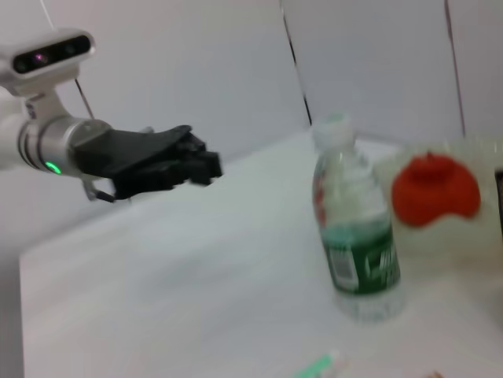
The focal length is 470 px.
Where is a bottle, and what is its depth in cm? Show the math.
Pixel: (351, 213)
Edges: (328, 118), (378, 319)
Size in pixels = √((378 − 328)² + (319 − 118)²) = 207 px
Physical size ≈ 17.3 cm
Depth = focal length × physical size / size in pixels = 470 × 17.3 / 207 = 39.3 cm
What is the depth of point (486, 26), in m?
0.540
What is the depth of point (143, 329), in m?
0.488
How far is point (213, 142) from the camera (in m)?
0.907
